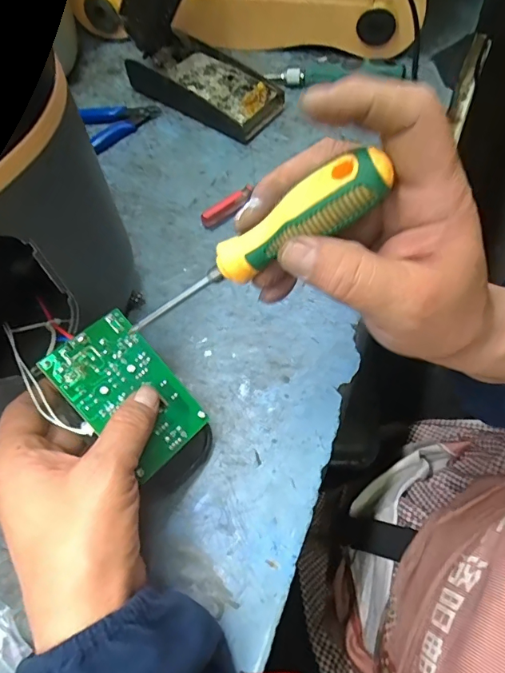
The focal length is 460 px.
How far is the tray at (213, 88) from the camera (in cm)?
47.8
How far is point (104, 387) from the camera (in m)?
0.29
